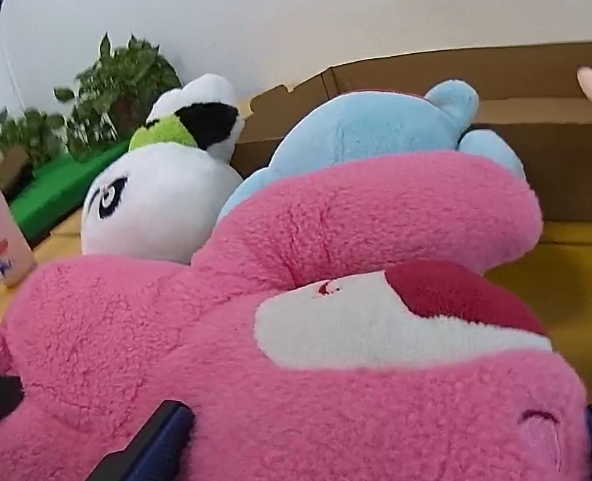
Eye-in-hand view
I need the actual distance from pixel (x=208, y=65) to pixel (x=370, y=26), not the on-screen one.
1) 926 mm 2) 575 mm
2
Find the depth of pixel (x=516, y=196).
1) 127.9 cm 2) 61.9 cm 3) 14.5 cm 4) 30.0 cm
3
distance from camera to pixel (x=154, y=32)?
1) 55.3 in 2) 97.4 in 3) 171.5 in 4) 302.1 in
1
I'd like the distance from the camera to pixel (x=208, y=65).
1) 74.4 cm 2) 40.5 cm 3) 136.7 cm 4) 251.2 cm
3
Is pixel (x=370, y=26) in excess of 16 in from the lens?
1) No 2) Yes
2
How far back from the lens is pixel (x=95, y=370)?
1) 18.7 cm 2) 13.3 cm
2
